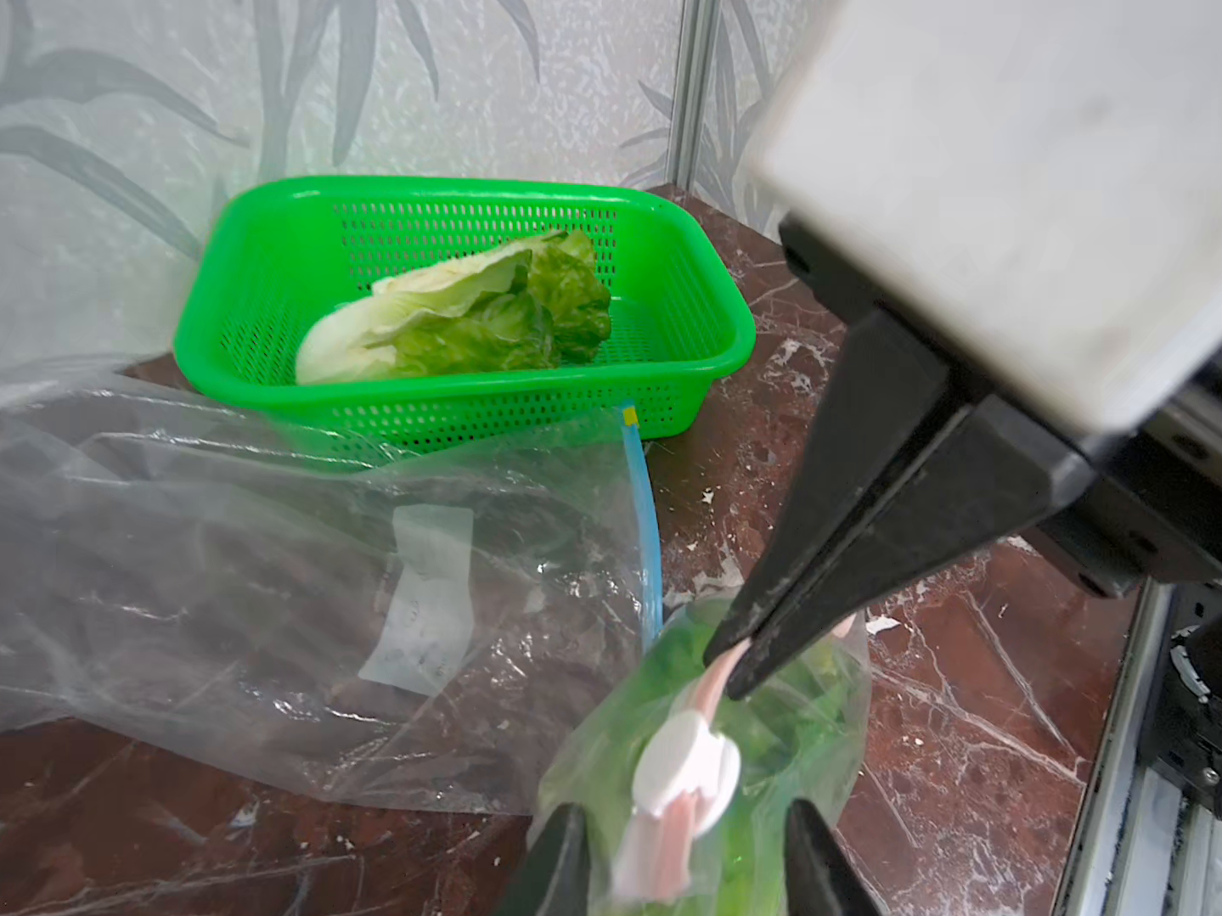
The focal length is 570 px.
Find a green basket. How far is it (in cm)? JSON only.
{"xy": [312, 235], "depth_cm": 47.8}
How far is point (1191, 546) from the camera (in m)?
0.102
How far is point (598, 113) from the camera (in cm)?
71.0
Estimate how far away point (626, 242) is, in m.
0.572
